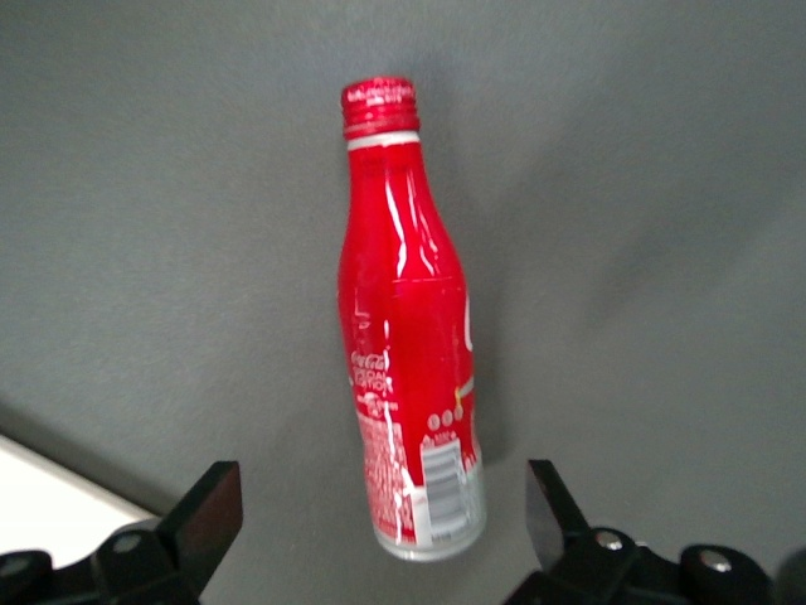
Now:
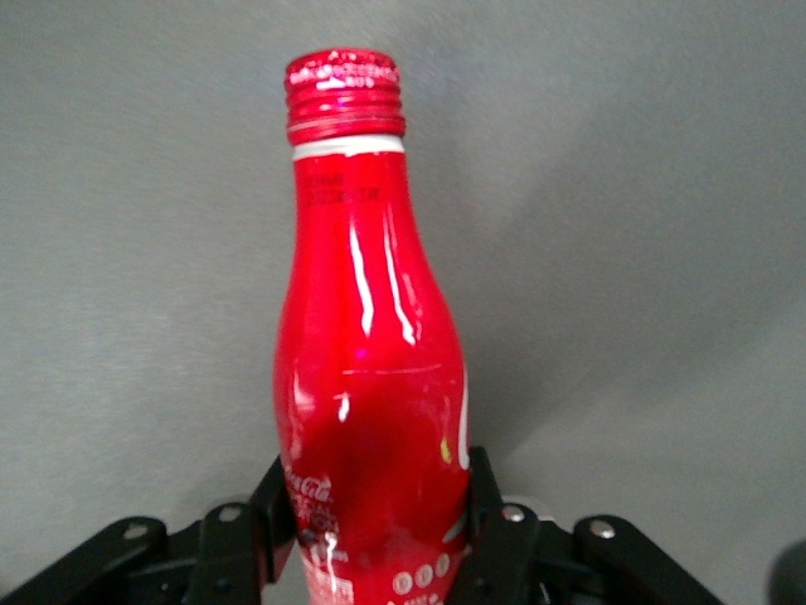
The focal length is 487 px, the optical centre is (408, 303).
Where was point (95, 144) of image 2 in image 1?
[182, 133]
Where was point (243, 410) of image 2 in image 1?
[292, 327]
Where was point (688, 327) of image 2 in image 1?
[621, 257]
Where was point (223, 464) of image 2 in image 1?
[278, 368]
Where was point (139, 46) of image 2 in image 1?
[212, 61]
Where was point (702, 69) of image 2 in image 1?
[623, 62]
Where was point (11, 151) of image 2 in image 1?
[124, 141]
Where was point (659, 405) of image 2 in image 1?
[602, 317]
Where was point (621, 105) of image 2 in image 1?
[563, 91]
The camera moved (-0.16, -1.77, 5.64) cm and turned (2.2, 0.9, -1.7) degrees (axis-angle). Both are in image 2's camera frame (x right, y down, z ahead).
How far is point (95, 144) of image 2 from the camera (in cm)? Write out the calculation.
Same point in image 1: (182, 133)
Lens distortion: small
With the camera's turn undone = (182, 133) rotated by (-2.2, -0.9, 1.7) degrees = (180, 146)
Parallax in x = 180 - 95 = 85 px
Pixels from centre = 180 - 408 = -228 px
Depth = (focal length · move right - pixels from centre · move ahead) / parallax = (487 · (-0.16) - (-228) · 5.64) / 85 = (-77.92 - (-1285.92)) / 85 = 1208 / 85 = 14.2 cm
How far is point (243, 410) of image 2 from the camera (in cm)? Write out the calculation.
Same point in image 1: (292, 327)
Lens distortion: small
With the camera's turn undone = (292, 327) rotated by (-2.2, -0.9, 1.7) degrees = (283, 342)
Parallax in y = 342 - 410 = -68 px
Pixels from centre = 342 - 303 = 39 px
Depth = (focal length · move down - pixels from centre · move ahead) / parallax = (487 · (-1.77) - 39 · 5.64) / (-68) = (-861.99 - 219.96) / (-68) = -1081.95 / (-68) = 15.9 cm
